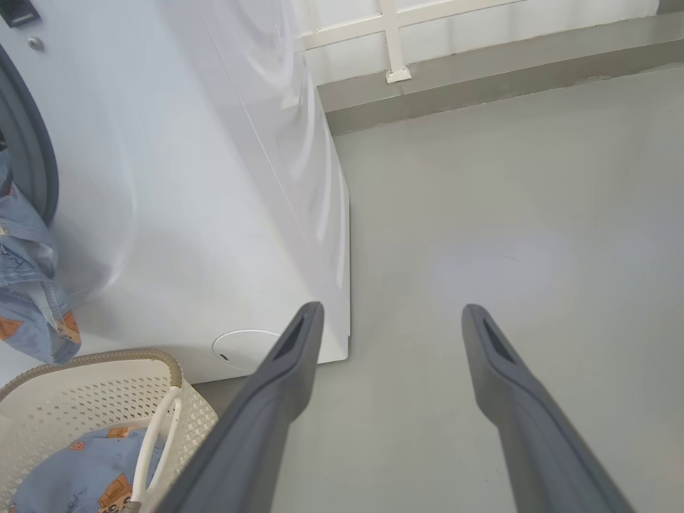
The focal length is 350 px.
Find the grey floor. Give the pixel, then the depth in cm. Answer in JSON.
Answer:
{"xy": [567, 213], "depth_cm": 55.9}

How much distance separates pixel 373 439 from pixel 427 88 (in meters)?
0.817

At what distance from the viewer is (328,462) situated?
407 mm

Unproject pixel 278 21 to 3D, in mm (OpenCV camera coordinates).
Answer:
(-77, -283, 428)

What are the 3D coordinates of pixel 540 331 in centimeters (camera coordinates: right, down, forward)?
(25.7, 9.8, 43.4)

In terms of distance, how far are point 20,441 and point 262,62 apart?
535 mm

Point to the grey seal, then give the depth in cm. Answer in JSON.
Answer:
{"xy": [33, 142], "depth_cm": 26.9}

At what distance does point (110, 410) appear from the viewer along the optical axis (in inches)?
19.93

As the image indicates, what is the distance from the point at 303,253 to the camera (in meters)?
0.366

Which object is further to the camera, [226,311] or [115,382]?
[115,382]

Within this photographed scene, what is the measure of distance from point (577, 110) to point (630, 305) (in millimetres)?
563

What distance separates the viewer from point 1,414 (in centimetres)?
44.6

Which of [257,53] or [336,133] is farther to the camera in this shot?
[336,133]

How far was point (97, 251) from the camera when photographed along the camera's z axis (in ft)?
1.136

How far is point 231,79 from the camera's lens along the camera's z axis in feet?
0.888

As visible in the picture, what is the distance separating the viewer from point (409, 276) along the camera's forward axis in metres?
0.563

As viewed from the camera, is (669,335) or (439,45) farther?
(439,45)

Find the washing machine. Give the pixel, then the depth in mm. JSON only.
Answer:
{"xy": [196, 178], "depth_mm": 268}

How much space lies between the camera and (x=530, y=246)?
533 mm

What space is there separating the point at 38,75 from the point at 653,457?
597 millimetres
